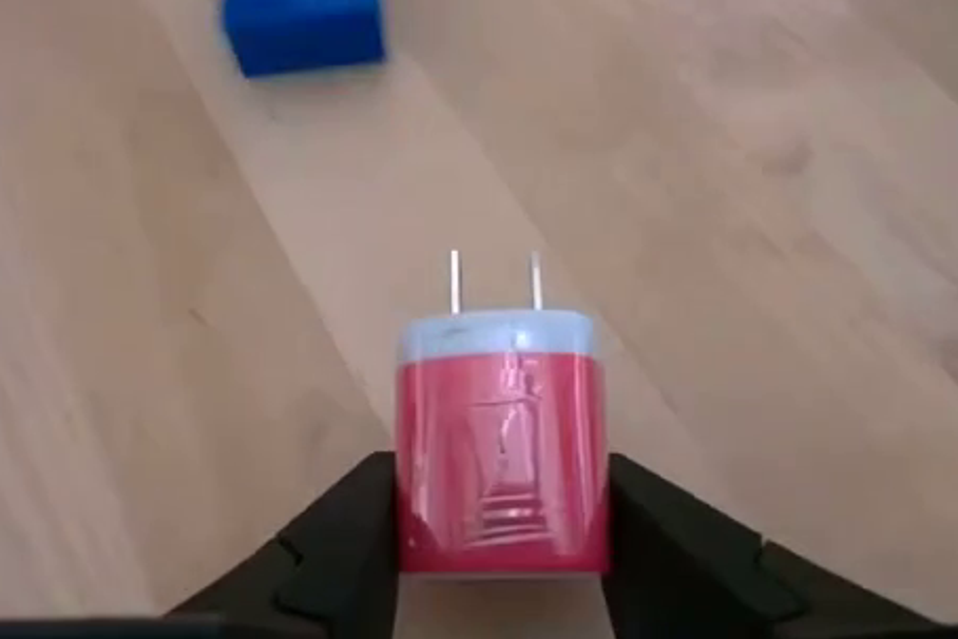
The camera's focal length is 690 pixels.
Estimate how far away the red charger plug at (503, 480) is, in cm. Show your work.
True size ~ 3.5 cm
Endpoints: (503, 311), (503, 576)
Size in the image = 576 - 311 = 265 px
Depth = focal length * true size / size in the image = 690 * 3.5 / 265 = 9.1 cm
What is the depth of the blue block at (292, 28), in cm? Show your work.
True size ~ 3.3 cm
Endpoints: (224, 28), (380, 28)
Size in the image = 380 - 224 = 156 px
Depth = focal length * true size / size in the image = 690 * 3.3 / 156 = 14.6 cm
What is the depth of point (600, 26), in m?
0.16
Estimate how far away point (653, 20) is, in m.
0.16
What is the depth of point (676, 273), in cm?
13.5
